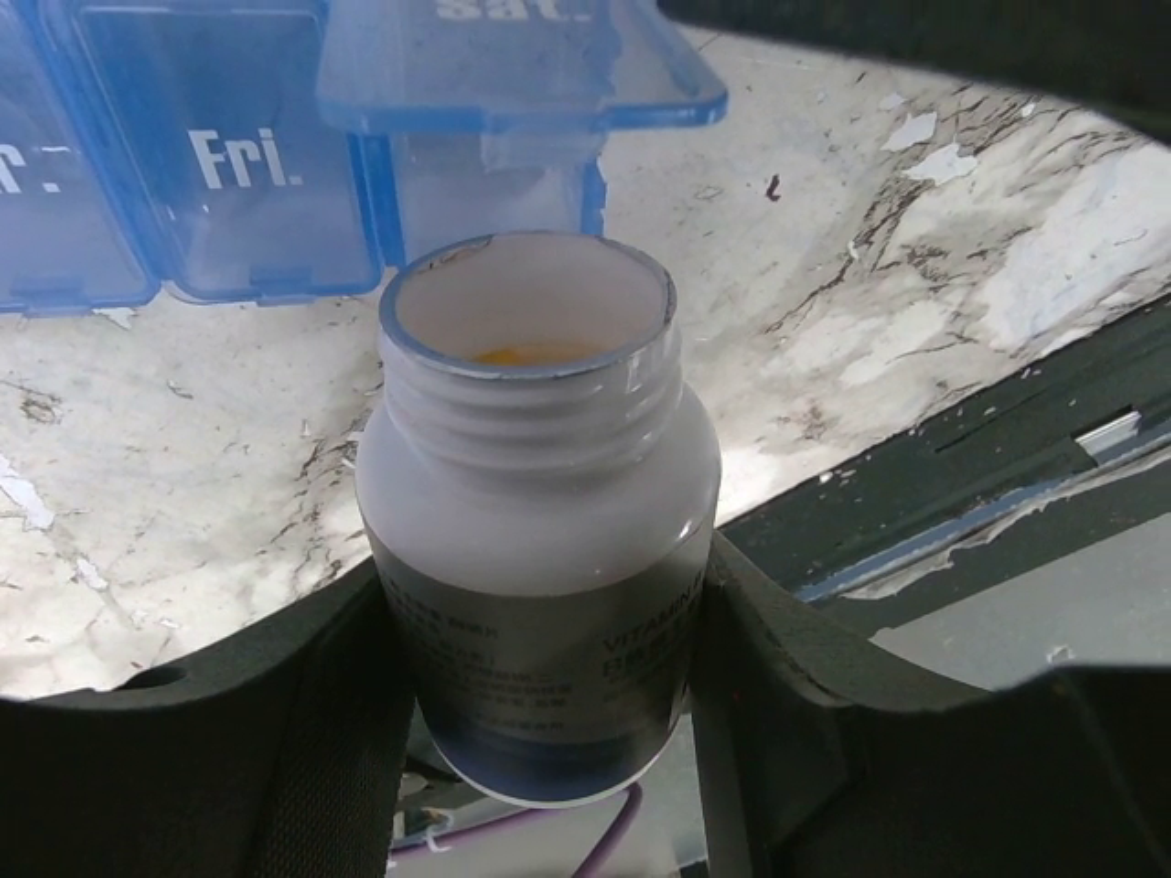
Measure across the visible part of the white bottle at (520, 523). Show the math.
Actual size ~ 4.6 cm
Edges: (376, 564), (718, 468)
Apparent size = sqrt((718 - 376)**2 + (564 - 468)**2) = 355 px
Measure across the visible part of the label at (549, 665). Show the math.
Actual size ~ 4.2 cm
Edges: (412, 669), (688, 662)
Apparent size = sqrt((688 - 412)**2 + (669 - 662)**2) = 276 px
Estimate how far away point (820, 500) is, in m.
0.209
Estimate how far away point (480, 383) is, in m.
0.073
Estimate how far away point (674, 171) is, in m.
0.118
